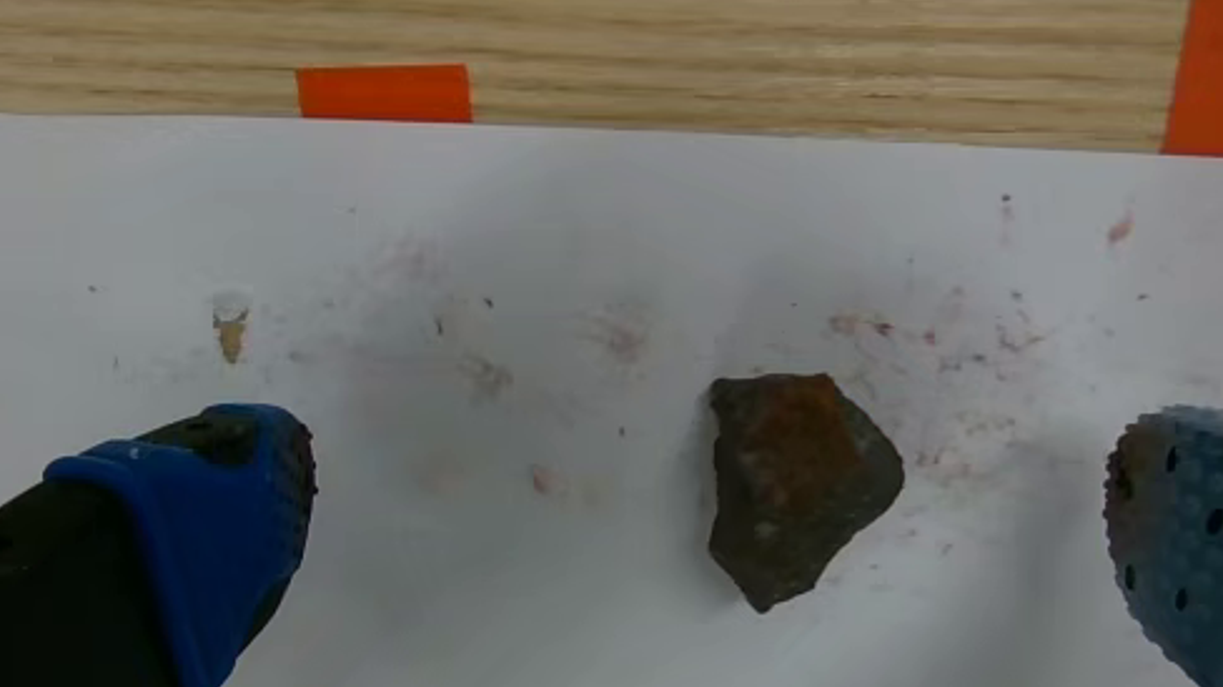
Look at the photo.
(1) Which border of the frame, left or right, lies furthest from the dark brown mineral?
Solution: left
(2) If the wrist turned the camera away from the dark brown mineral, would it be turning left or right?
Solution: left
